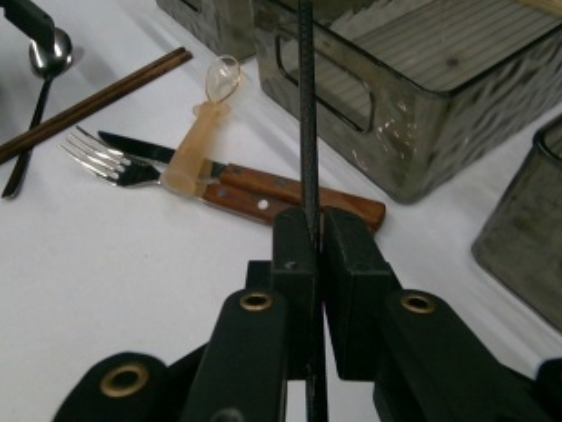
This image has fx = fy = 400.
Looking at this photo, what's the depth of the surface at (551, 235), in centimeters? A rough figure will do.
15 cm
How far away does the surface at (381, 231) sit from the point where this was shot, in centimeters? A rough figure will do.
22 cm
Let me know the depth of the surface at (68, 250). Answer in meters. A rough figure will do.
0.22 m
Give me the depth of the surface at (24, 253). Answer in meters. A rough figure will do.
0.23 m
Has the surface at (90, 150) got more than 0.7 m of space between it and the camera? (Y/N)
N
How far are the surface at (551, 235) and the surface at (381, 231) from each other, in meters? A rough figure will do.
0.08 m
